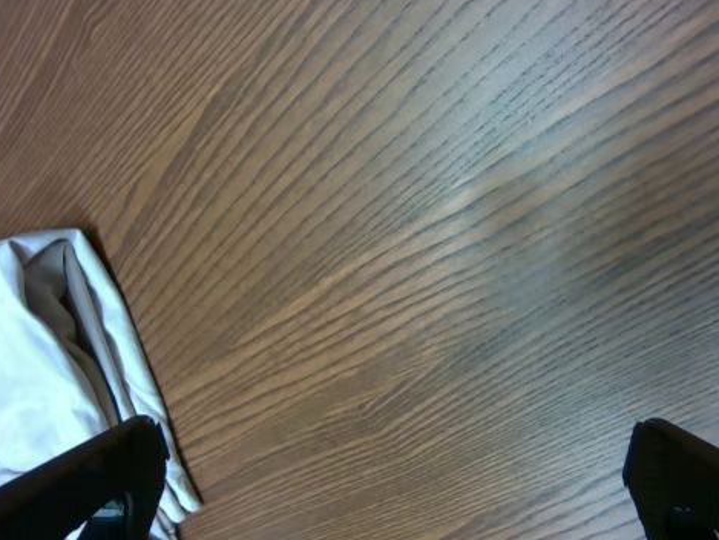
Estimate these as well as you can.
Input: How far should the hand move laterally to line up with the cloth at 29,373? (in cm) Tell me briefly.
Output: Approximately 25.4 centimeters left.
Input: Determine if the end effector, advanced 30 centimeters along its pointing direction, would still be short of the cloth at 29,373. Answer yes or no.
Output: no
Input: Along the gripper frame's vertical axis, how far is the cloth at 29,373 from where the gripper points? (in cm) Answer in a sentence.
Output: Move 14.0 centimeters down.
